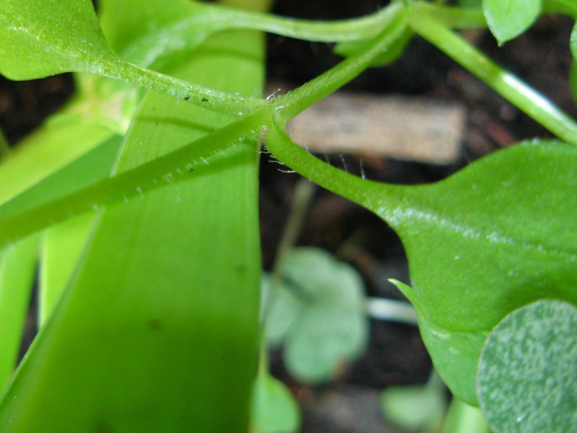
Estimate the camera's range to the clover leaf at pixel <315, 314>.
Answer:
The clover leaf at pixel <315, 314> appears at a camera distance of 9.1 cm.
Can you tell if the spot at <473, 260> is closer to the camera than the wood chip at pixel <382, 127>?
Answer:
yes
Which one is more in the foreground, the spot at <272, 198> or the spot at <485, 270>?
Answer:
Comparing how far the spot at <272, 198> and the spot at <485, 270> are from the camera, the nearer is the spot at <485, 270>.
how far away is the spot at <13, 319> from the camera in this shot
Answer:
Looking through the camera, the spot at <13, 319> is about 6.0 cm away.
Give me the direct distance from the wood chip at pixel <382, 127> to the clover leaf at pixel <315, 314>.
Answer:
The straight-line distance between the wood chip at pixel <382, 127> and the clover leaf at pixel <315, 314> is 2.9 cm.
